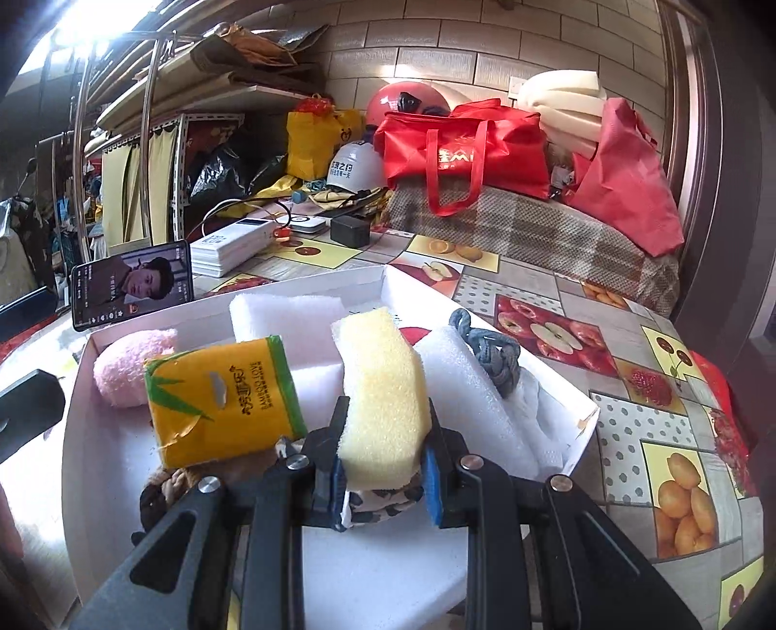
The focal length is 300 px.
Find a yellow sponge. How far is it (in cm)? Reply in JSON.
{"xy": [383, 388], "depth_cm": 9.2}
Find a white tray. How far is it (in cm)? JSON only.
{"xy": [369, 281], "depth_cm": 31.2}
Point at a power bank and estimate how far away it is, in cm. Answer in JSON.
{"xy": [233, 243], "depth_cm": 35.5}
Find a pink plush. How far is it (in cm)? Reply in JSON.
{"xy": [131, 364], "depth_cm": 14.2}
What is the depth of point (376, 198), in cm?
75.4
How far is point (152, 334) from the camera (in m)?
0.167
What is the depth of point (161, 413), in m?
0.101
